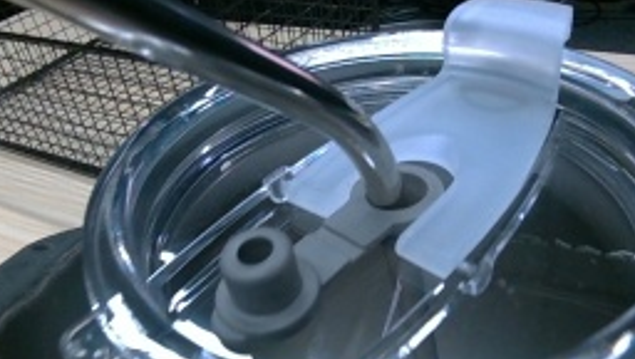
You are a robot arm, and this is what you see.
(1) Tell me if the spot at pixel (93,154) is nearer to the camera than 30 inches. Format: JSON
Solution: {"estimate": true}
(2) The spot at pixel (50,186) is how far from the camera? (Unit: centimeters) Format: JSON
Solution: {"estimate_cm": 37.8}
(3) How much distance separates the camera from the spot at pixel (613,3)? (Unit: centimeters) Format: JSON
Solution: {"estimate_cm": 201.7}
